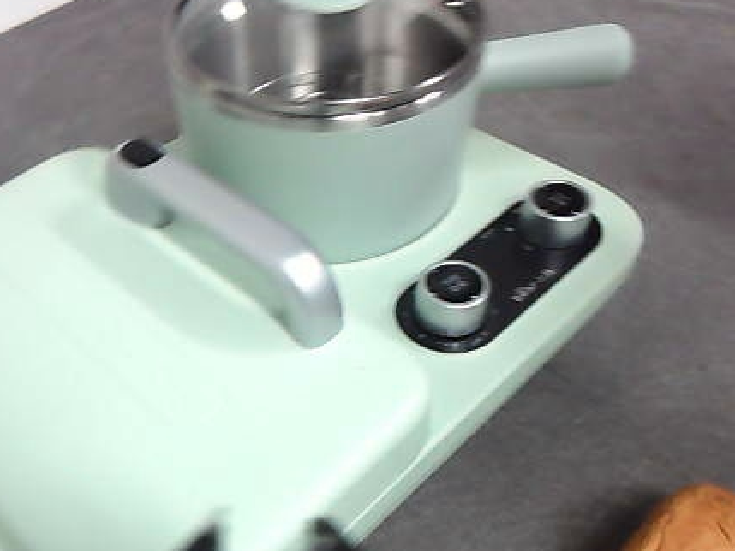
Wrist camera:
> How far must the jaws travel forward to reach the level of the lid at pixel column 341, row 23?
30.4 cm
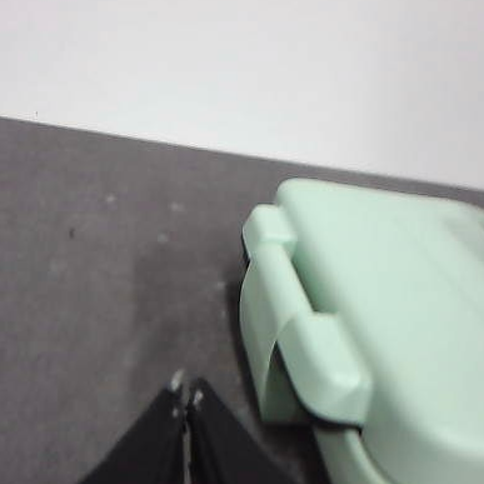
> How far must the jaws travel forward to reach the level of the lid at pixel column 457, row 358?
11.1 cm
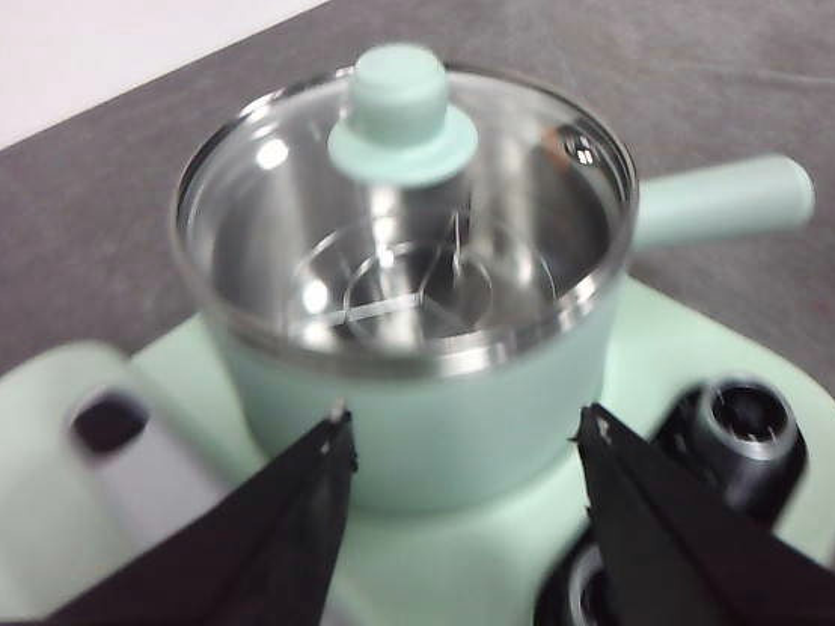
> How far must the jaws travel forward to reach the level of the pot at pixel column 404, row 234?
12.9 cm
